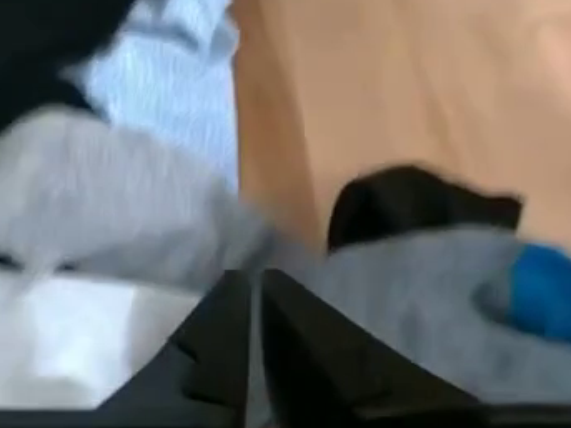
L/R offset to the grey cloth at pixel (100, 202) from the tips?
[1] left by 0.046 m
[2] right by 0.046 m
1
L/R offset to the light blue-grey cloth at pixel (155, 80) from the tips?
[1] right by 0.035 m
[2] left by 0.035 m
2
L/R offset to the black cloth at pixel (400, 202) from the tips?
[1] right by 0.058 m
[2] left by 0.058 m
1
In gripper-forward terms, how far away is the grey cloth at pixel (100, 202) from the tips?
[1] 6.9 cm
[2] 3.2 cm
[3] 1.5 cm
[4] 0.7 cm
1
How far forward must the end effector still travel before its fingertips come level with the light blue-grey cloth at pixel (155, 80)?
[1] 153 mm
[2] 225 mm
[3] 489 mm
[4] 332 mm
1
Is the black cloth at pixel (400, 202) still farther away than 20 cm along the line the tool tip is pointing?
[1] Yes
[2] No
2
